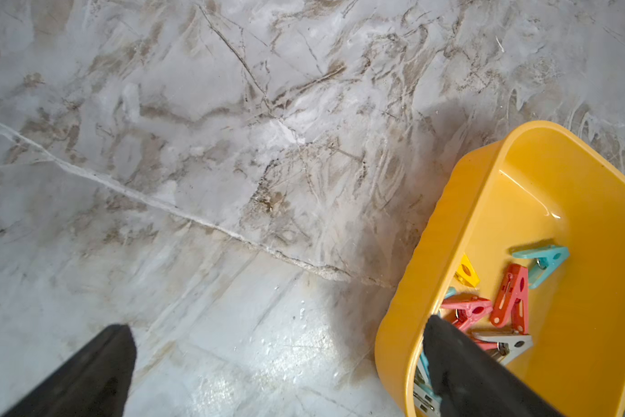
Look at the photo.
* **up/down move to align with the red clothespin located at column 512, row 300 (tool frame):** Down 13.4 centimetres.
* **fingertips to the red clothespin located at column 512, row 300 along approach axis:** 12.7 centimetres.
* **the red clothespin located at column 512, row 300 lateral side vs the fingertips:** Right.
